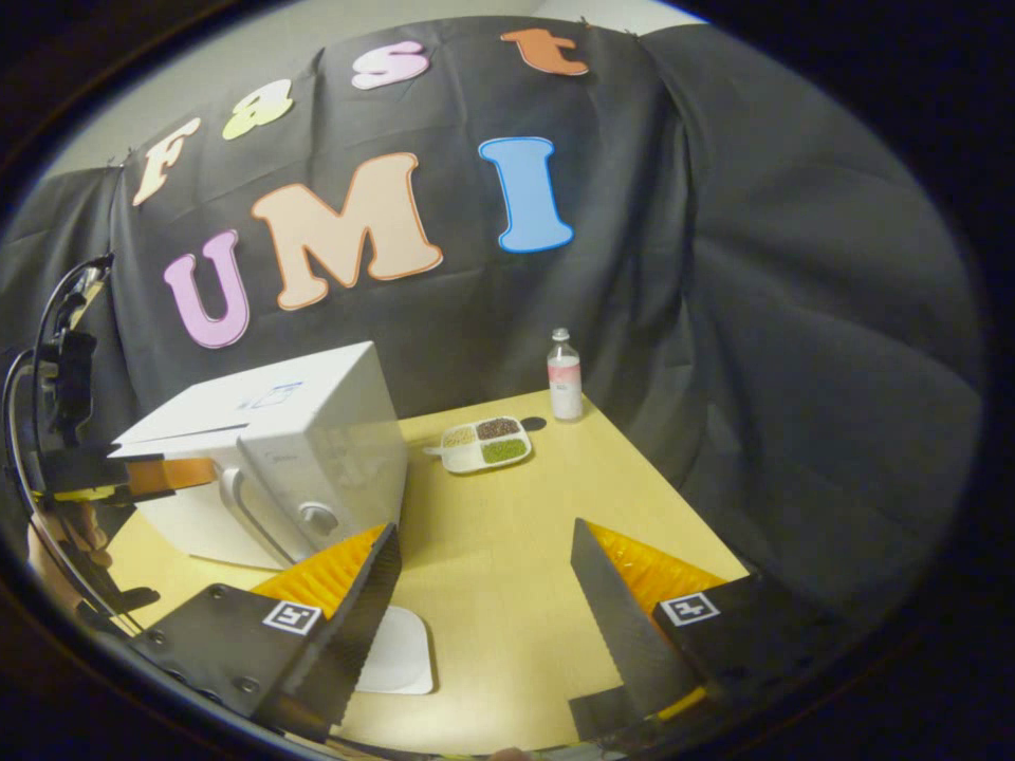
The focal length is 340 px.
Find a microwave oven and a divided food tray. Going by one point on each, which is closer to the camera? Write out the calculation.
Microwave oven: at (278, 455), depth ≈ 27.5 cm
Divided food tray: at (484, 444), depth ≈ 61.0 cm
Compare the depths: 27.5 < 61.0
Closer: microwave oven
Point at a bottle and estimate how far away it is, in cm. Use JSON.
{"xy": [564, 389], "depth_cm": 60.5}
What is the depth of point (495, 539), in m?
0.41
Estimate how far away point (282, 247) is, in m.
0.57
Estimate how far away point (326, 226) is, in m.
0.57
